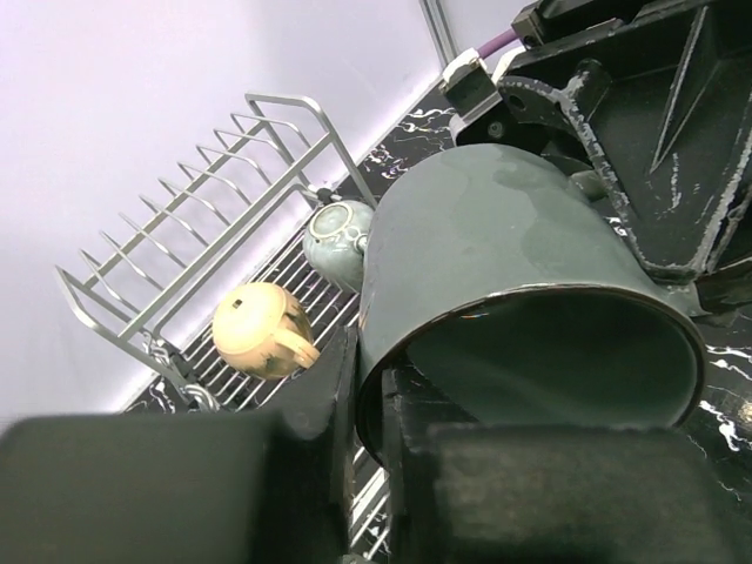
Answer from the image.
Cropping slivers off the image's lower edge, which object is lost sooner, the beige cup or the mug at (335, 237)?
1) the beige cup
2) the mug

1

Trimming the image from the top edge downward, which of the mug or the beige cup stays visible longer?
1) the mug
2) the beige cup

2

